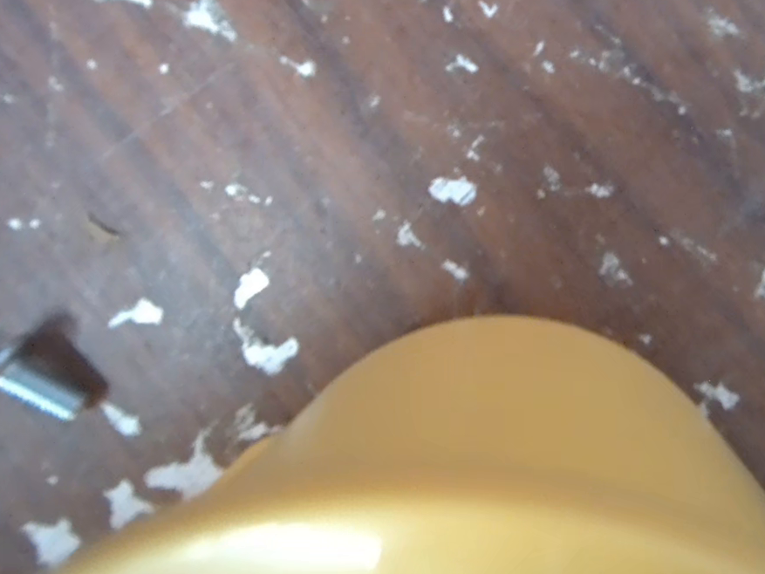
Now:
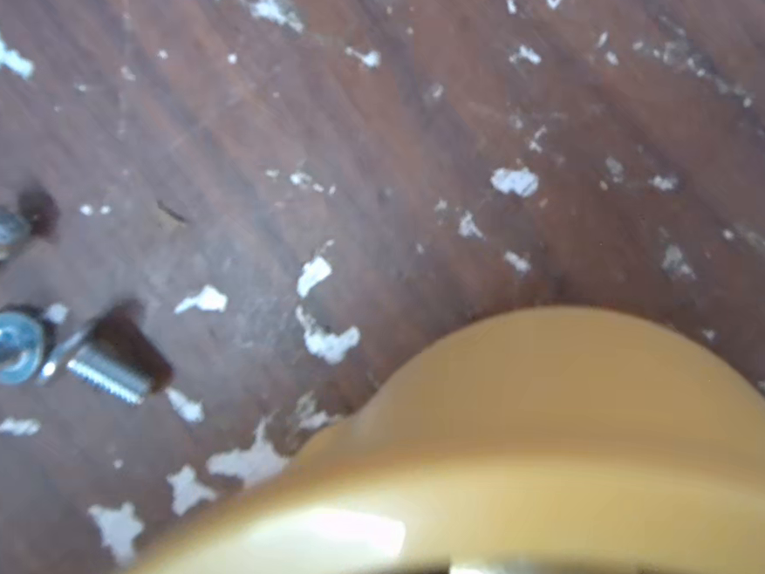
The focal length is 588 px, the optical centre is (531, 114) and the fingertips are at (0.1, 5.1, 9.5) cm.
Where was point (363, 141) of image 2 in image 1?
[299, 152]
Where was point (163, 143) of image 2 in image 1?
[93, 155]
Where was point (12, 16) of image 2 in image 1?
out of view
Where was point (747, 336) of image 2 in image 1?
[682, 339]
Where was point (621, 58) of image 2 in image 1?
[557, 66]
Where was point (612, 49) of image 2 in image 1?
[549, 58]
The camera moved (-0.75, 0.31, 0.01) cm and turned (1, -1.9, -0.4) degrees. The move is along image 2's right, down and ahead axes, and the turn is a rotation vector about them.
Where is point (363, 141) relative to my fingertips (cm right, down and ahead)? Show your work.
Match in image 1: (299, 152)
Lens distortion: small
Without the rotation = (299, 152) rotated by (-1, 1.9, 0.4) degrees = (321, 160)
Disparity in x = 321 - 363 = -42 px
Pixels from centre = 321 - 531 = -210 px
Depth = (focal length × move right - pixels from centre × move ahead) / disparity = (588 × (-0.75) - (-210) × 0.01) / (-42) = (-441 - (-2.1)) / (-42) = -438.9 / (-42) = 10.4 cm
Right of the camera = (x - centre x) × depth / focal length = (363 - 531) × 10.4 / 588 = -3.0 cm
Down from the camera = (y - centre y) × depth / focal length = (141 - 114) × 10.4 / 588 = 0.5 cm
From the fingertips = (right, down, depth) - fingertips = (-3.0, 0.5, 10.4) - (0.1, 5.1, 9.5) = (-3.1, -4.6, 0.9) cm
Between the fingers? no
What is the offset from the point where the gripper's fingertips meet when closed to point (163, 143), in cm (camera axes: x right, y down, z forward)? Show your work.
Match in image 1: (93, 155)
Lens distortion: small
Without the rotation = (93, 155) rotated by (-1, 1.9, 0.4) degrees = (122, 161)
Disparity in x = 122 - 163 = -41 px
Pixels from centre = 122 - 531 = -409 px
Depth = (focal length × move right - pixels from centre × move ahead) / disparity = (588 × (-0.75) - (-409) × 0.01) / (-41) = (-441 - (-4.09)) / (-41) = -436.91 / (-41) = 10.7 cm
Right of the camera = (x - centre x) × depth / focal length = (163 - 531) × 10.7 / 588 = -6.7 cm
Down from the camera = (y - centre y) × depth / focal length = (143 - 114) × 10.7 / 588 = 0.5 cm
From the fingertips = (right, down, depth) - fingertips = (-6.7, 0.5, 10.7) - (0.1, 5.1, 9.5) = (-6.8, -4.6, 1.2) cm
Between the fingers? no
